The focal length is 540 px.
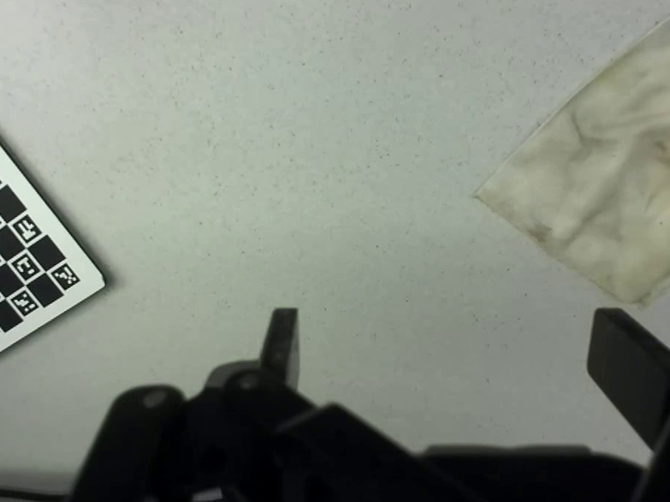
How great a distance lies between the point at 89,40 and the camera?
1.602 ft

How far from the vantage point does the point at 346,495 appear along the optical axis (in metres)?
0.083

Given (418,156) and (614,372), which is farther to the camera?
(418,156)

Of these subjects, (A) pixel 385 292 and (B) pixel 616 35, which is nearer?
(B) pixel 616 35

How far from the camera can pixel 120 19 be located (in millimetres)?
480

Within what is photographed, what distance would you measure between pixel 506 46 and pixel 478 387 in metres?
0.354

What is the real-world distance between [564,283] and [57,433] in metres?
0.608

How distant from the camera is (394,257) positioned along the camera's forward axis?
1.817 ft

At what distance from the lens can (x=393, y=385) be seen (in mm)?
611

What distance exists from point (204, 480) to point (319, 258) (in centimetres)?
44.8

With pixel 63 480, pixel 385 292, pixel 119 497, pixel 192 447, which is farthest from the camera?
pixel 63 480

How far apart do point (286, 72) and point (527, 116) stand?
22.1 centimetres

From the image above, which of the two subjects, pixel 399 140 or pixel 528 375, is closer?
pixel 399 140

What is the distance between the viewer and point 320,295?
577 millimetres

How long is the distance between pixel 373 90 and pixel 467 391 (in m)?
0.343

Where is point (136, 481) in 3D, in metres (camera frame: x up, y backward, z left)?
(-0.037, -0.086, 0.032)

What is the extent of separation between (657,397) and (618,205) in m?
0.438

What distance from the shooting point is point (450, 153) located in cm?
50.9

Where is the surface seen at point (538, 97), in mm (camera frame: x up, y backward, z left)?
(137, -485, -182)

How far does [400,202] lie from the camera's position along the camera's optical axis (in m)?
0.532

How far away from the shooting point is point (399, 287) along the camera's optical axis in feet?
1.858

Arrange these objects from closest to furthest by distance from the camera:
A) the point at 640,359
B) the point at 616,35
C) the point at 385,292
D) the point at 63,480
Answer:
the point at 640,359
the point at 616,35
the point at 385,292
the point at 63,480

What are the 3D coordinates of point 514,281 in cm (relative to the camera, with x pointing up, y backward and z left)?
(-3.1, -55.1, -18.3)
